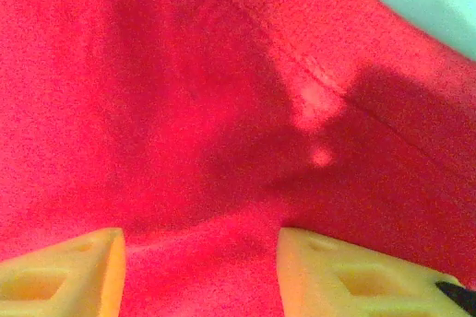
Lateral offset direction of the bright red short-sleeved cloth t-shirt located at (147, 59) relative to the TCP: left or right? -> left
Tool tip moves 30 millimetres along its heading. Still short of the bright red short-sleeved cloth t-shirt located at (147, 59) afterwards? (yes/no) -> no
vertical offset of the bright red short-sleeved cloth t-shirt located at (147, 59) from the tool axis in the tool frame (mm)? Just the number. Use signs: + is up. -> 44
